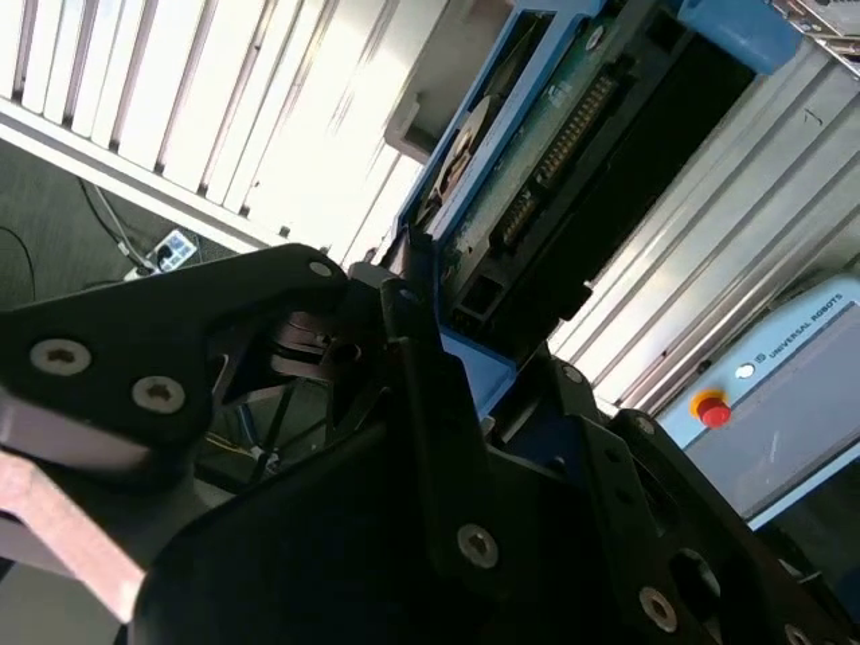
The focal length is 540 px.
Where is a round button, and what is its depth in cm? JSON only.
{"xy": [712, 410], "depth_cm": 52.2}
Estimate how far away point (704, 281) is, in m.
0.52
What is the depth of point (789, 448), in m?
0.58
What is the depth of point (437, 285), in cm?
13.5
